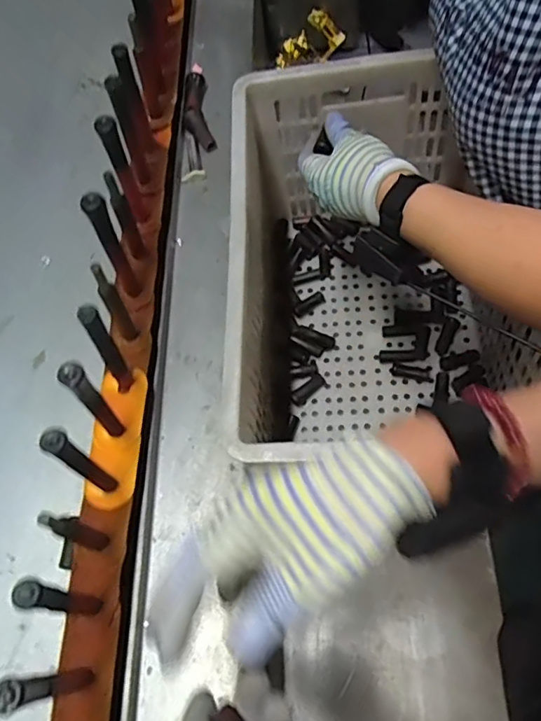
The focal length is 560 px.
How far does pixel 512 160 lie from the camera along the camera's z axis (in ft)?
1.435

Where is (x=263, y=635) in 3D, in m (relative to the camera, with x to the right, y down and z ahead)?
(-0.004, 0.147, 0.298)

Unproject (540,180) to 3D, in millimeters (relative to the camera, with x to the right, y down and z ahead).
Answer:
(213, -142, 439)

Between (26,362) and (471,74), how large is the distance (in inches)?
19.56

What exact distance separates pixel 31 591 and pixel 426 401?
514 mm

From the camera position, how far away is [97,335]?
47.4cm

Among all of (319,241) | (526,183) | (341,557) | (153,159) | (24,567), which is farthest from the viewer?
(319,241)

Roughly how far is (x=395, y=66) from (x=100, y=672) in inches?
26.60

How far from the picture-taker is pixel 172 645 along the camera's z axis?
0.978 ft

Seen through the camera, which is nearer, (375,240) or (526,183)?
(526,183)

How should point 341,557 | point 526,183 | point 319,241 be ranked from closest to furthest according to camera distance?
point 341,557
point 526,183
point 319,241

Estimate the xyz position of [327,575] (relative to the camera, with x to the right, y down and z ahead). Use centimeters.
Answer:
(2.9, 10.9, 28.4)

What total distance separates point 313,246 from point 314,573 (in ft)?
1.991

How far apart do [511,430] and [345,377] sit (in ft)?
1.475

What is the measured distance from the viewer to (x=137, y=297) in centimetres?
59.8

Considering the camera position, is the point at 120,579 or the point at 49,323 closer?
the point at 120,579

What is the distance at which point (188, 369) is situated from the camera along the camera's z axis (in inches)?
23.24

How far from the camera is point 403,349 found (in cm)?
74.4

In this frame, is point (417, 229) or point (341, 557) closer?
point (341, 557)

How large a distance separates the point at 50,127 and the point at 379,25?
0.623 m

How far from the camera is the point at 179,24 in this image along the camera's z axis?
772 mm

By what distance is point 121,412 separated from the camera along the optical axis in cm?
54.7

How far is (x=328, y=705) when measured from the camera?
0.628m
